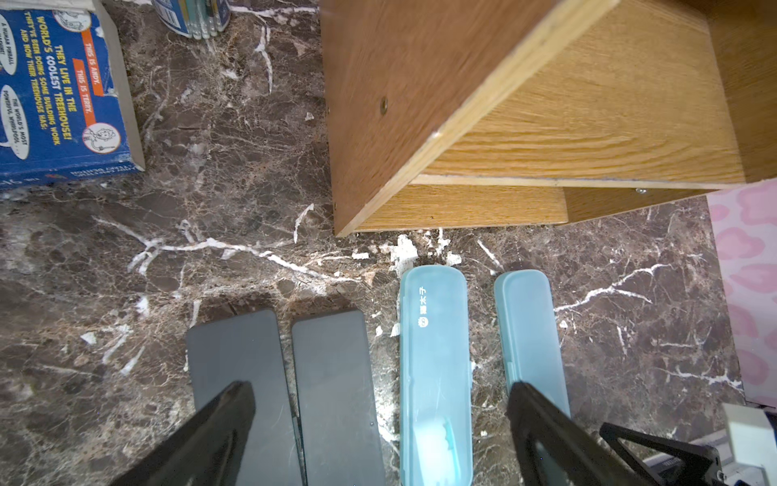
Does the blue lid seen at [435, 368] lie left or right of the jaws?

right

Which way should the end effector shift to line up with the blue book seen at [68, 134], left or right?

left

how far do I still have to push forward to be even with the blue lid seen at [435, 368]
[cm] Round it. Number only.

13

